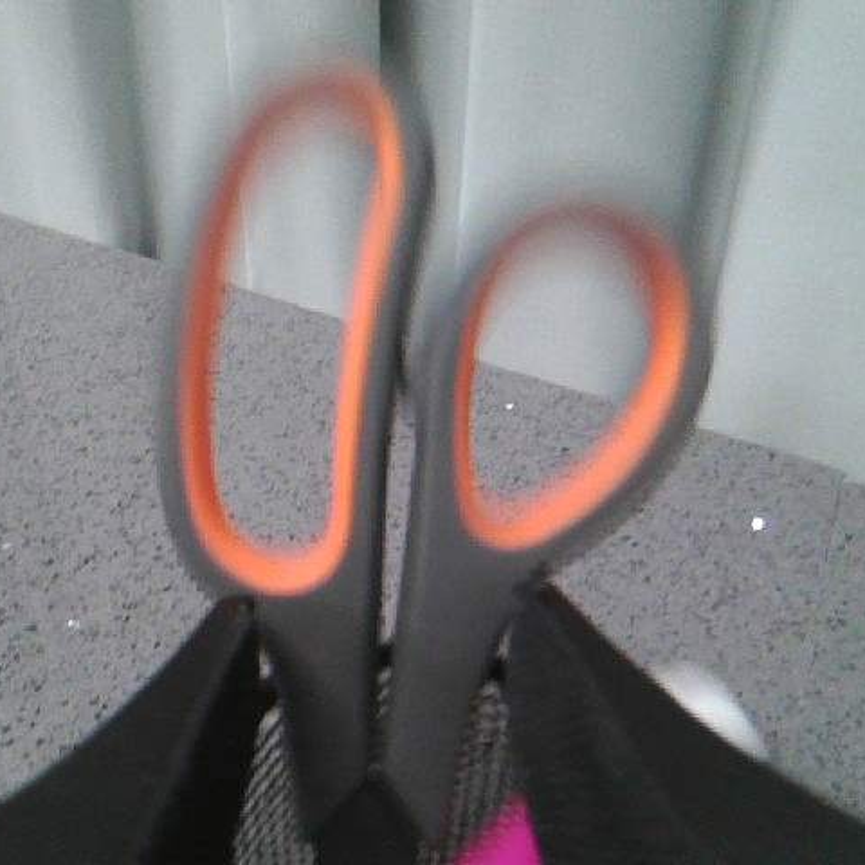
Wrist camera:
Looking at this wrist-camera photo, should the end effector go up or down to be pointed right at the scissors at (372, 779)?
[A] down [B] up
[A]
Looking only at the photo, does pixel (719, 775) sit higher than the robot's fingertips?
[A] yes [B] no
[B]
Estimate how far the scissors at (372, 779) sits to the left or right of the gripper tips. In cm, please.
left: 0.3 cm
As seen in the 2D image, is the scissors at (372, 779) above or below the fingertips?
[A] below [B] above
[A]
